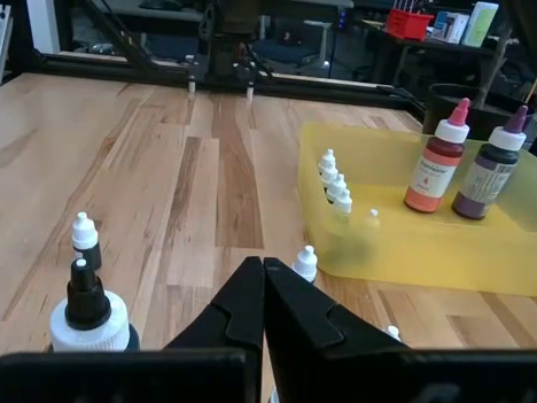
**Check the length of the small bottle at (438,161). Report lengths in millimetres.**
119 millimetres

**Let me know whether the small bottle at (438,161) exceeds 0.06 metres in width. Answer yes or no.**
No

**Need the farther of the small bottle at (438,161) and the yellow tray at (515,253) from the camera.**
The small bottle

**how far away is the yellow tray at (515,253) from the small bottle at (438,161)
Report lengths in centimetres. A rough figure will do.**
12 centimetres

